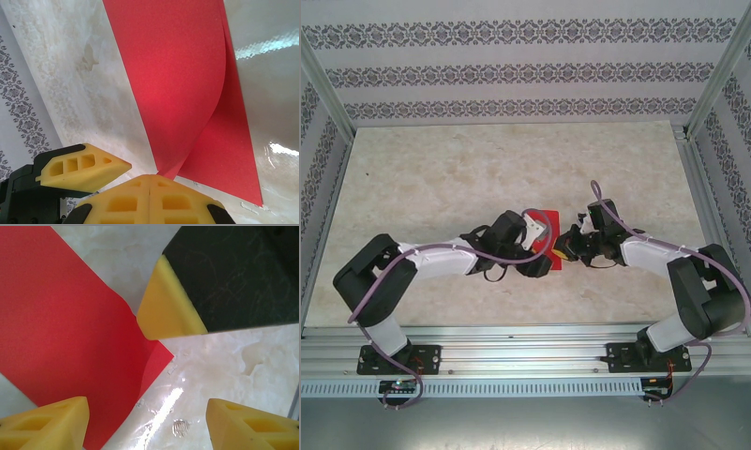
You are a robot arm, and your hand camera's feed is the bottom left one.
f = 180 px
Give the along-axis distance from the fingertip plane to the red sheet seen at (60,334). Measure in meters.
0.050 m
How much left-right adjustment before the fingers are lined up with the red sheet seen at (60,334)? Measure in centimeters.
Left by 6.3 cm
